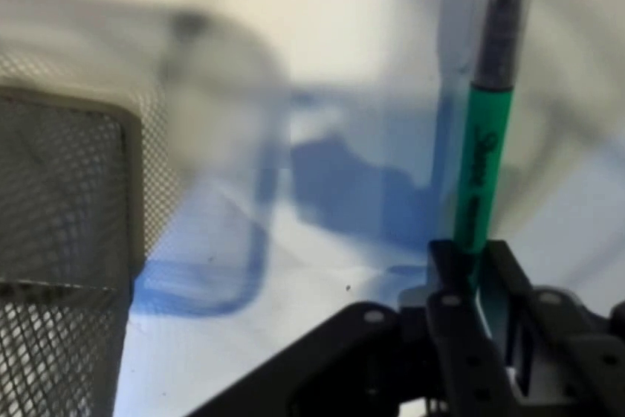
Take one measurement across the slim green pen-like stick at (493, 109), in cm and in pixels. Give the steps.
True size ≈ 1.1 cm
Opposite edges: (467, 105), (510, 112)
Size in pixels = sqrt((510 - 467)^2 + (112 - 105)^2) = 44 px
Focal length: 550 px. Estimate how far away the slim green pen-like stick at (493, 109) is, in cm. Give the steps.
Distance from the camera = focal length * true size / size in pixels = 550 * 1.1 / 44 = 13.8 cm
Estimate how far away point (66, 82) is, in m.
0.13
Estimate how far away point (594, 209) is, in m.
0.17
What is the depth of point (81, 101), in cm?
13.5
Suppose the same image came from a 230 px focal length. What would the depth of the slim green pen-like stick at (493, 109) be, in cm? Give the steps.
Distance from the camera = focal length * true size / size in pixels = 230 * 1.1 / 44 = 5.8 cm
